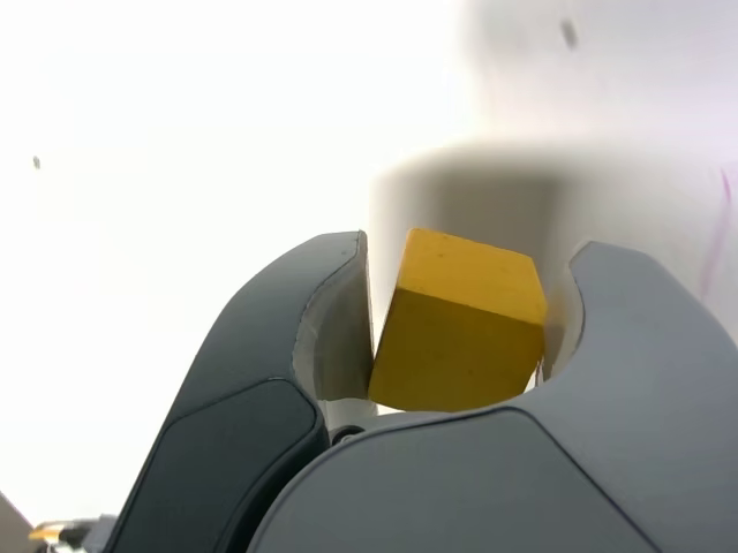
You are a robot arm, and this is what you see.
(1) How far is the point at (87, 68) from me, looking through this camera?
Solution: The point at (87, 68) sits 0.204 meters from the camera.
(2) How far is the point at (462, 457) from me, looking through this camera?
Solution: The point at (462, 457) sits 0.056 meters from the camera.
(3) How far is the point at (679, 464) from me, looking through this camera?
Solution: The point at (679, 464) sits 0.053 meters from the camera.
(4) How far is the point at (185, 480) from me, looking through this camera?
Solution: The point at (185, 480) sits 0.062 meters from the camera.
